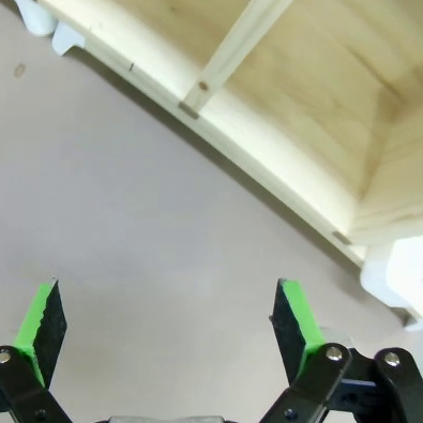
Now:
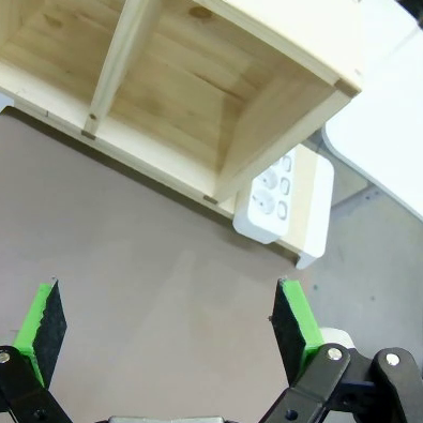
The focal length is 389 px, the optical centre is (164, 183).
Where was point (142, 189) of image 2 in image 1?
[249, 197]
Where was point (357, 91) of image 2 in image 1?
out of view
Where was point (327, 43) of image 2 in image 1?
out of view
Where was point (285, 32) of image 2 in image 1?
out of view
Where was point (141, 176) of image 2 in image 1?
[251, 178]
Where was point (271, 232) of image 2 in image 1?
[406, 300]
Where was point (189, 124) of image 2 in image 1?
[332, 121]
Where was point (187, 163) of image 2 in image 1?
[324, 179]
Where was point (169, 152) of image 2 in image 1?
[302, 159]
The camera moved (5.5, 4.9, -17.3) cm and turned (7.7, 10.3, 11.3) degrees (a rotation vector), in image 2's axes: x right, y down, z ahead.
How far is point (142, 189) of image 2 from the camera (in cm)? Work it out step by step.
Match in image 1: (249, 197)
Lens distortion: small
Corrected for the turn = (249, 197) rotated by (-7.7, -10.3, -11.3) degrees = (185, 239)
Shift in y = 239 - 189 = 50 px
Pixels from centre = 239 - 183 = 56 px
Depth = (focal length * move down - pixels from centre * move ahead) / shift = (389 * 4.9 - 56 * (-17.3)) / 50 = (1906.1 - (-968.8)) / 50 = 2874.9 / 50 = 57.5 cm
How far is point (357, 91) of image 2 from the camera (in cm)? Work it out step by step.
Match in image 1: out of view, so can't triangulate
Estimated depth ~ 30.2 cm
